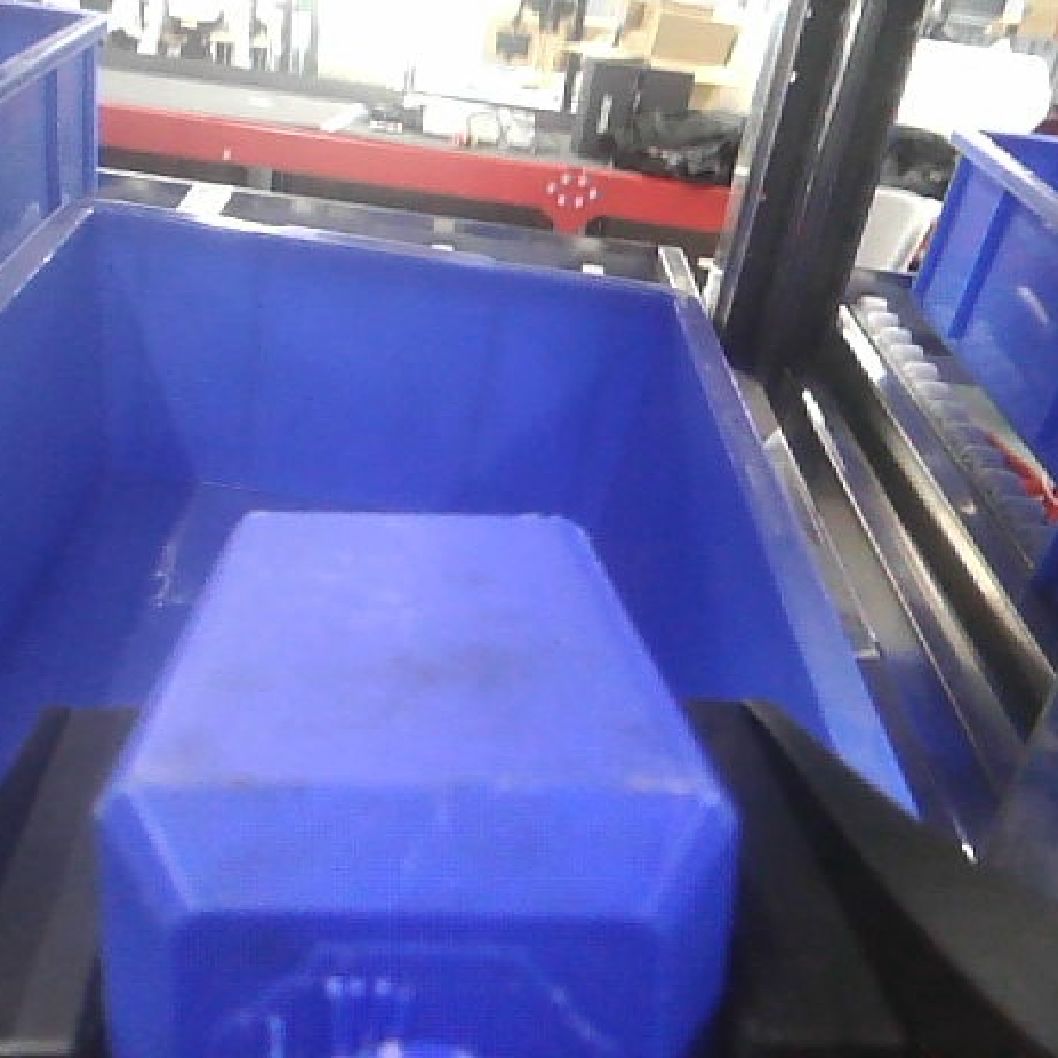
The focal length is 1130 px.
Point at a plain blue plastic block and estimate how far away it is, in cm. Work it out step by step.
Position in the image: (412, 773)
Edge pixels: (113, 784), (716, 784)
Size in pixels = 716 - 113 = 603 px
Actual size ~ 3.7 cm
Distance = focal length * actual size / size in pixels = 1130 * 3.7 / 603 = 6.9 cm
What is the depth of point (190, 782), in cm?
6.9
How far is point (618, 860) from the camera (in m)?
0.07
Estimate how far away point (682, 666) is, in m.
0.49
